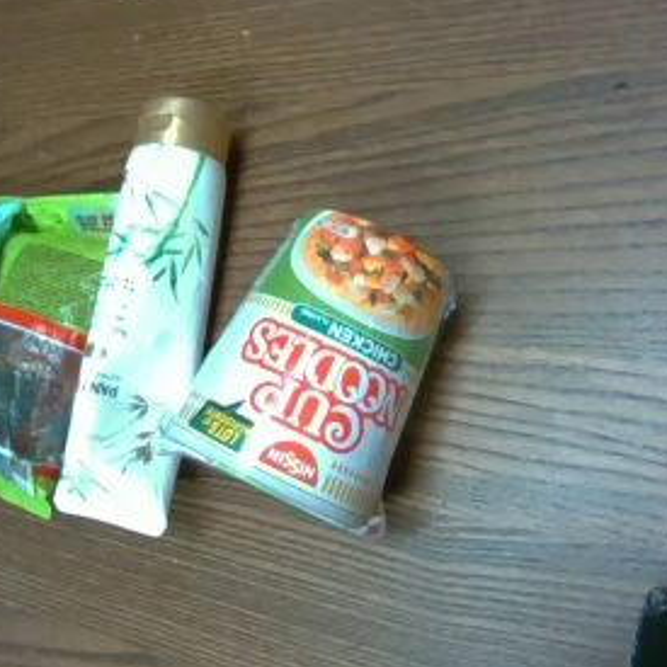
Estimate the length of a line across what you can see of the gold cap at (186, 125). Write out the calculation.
Real size ≈ 4.4 cm
Endpoints: (143, 115), (230, 136)
Size in the image = √((230 - 143)² + (136 - 115)²) = 89 px
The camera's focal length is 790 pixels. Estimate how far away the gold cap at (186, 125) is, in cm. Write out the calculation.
Depth = focal length × real size / size in the image = 790 × 4.4 / 89 = 39.1 cm
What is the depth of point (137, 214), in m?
0.371
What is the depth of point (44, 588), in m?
0.422
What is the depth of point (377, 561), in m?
0.340
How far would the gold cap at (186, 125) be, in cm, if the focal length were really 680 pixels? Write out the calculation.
Depth = focal length × real size / size in the image = 680 × 4.4 / 89 = 33.6 cm
